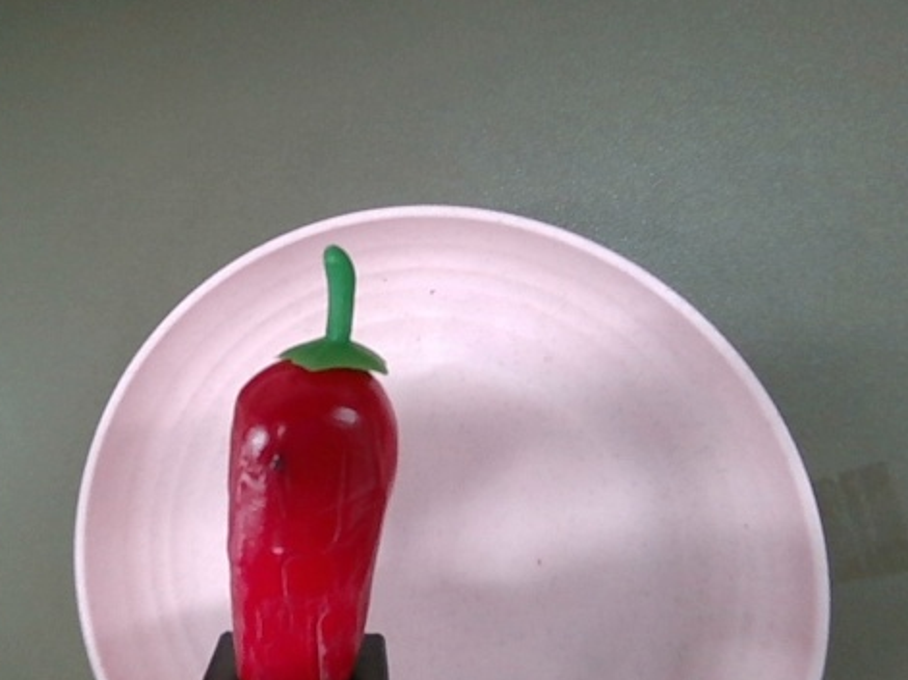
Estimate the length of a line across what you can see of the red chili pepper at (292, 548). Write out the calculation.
Physical span ≈ 2.6 cm
Edge pixels: (228, 548), (376, 548)
Span in the image = 376 - 228 = 148 px
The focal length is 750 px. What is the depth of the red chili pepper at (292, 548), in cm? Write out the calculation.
Depth = focal length · physical span / span in the image = 750 · 2.6 / 148 = 13.2 cm
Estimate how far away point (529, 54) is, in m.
0.208
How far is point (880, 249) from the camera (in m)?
0.190
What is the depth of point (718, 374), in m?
0.182
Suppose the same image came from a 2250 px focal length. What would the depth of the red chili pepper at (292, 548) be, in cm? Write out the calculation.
Depth = focal length · physical span / span in the image = 2250 · 2.6 / 148 = 39.5 cm
